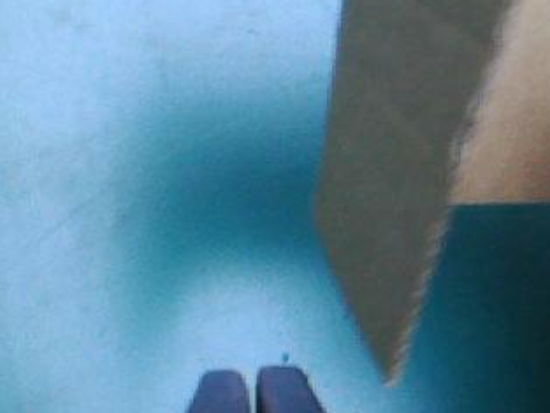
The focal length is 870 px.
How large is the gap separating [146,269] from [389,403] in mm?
104

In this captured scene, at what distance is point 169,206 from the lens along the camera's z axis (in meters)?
0.32

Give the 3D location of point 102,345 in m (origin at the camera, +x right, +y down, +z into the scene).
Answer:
(-0.060, 0.049, 0.302)

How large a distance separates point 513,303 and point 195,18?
17.3 cm

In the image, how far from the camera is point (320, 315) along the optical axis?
330 millimetres

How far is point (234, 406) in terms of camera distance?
0.10 meters

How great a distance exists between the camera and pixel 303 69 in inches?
14.11

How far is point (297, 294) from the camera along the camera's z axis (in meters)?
0.33

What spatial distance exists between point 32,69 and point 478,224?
0.620ft

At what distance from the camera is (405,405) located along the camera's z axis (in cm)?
33.1

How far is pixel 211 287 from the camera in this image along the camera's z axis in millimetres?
320

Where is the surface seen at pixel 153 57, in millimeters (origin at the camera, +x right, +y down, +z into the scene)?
(-48, -59, 340)

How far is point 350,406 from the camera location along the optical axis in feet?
1.06
